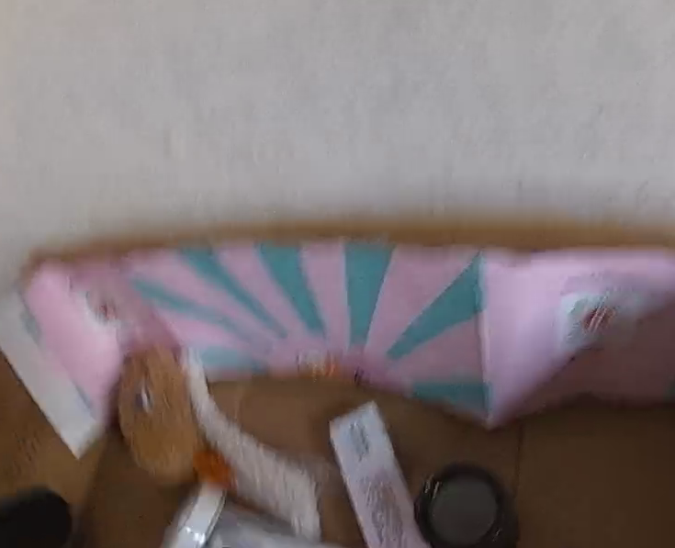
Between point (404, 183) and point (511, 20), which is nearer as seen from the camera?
point (511, 20)

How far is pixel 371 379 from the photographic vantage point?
0.24 m

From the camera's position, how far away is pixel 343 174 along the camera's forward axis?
204 mm

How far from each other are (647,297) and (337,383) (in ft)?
0.45

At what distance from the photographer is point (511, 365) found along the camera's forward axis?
19.6cm

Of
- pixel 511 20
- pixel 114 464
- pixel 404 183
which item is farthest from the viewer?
pixel 114 464

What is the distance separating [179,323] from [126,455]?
82 millimetres

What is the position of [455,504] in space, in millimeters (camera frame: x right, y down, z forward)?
(43, 82, 189)

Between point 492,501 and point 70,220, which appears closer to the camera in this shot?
point 492,501

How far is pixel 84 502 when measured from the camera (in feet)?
0.85

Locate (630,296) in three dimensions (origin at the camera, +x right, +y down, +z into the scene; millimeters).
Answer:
(92, 3, 162)

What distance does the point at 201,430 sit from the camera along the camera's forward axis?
0.24 metres

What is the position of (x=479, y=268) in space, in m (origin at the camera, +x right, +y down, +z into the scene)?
(0.043, -0.002, 0.169)

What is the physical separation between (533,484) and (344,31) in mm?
179

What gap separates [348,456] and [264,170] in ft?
0.39

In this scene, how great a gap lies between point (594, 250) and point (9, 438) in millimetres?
258

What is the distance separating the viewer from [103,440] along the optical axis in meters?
0.28

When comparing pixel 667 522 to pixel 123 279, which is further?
pixel 123 279

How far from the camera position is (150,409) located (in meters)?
0.25

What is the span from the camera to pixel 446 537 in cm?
18.3

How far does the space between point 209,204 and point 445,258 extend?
0.11 metres

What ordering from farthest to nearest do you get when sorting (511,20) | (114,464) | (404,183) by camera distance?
1. (114,464)
2. (404,183)
3. (511,20)

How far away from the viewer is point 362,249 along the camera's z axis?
0.19 metres
